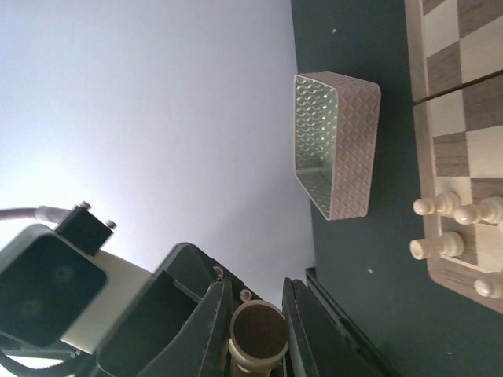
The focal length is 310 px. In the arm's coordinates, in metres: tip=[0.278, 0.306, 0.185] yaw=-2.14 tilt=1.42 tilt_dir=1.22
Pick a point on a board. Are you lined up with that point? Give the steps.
Board: at (458, 123)
Spot straight below the gripper: right of the picture
Gap right in the picture ≈ -0.109 m
Gap up in the picture ≈ -0.007 m
Picture right, in the arm's axes = (cos(yaw), sin(yaw)) = (cos(-2.14), sin(-2.14)) = (-0.539, -0.842)
Picture up, in the arm's axes = (-sin(yaw), cos(yaw)) = (0.842, -0.539)
Move = gap right * picture right + gap up * picture up = -0.109 * (-0.539, -0.842) + (-0.007) * (0.842, -0.539) = (0.053, 0.096) m
New position = tip + move = (0.278, 0.306) + (0.053, 0.096) = (0.331, 0.402) m
Distance to move = sqrt(0.053^2 + 0.096^2) = 0.110 m
Lined up (within 0.02 m)? 0.110 >= 0.02, so no
